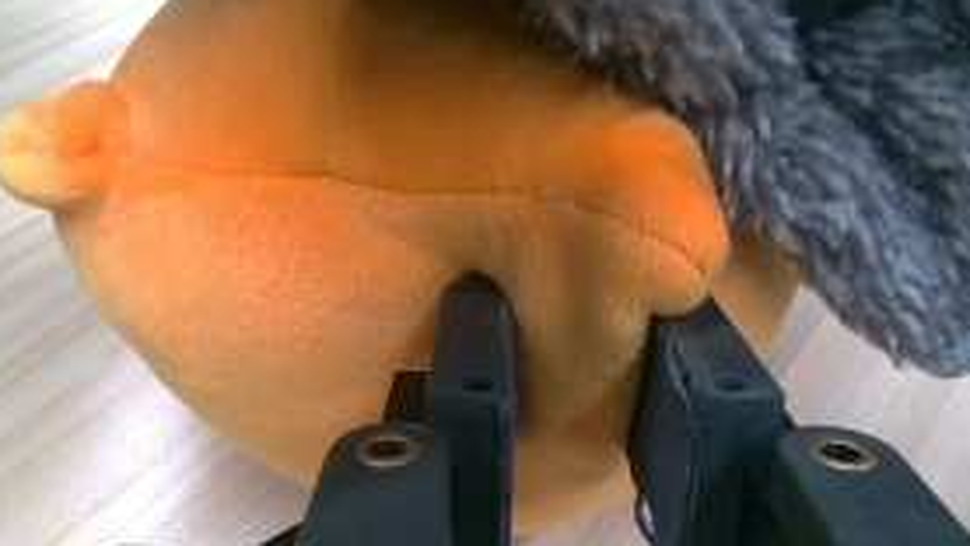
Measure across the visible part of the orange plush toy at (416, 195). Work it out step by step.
Physical size ≈ 7.3 cm
Edges: (210, 422), (549, 49)
Apparent size = √((549 - 210)² + (422 - 49)²) = 504 px
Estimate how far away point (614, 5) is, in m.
0.082
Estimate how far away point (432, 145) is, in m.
0.094
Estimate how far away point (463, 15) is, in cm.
9.6
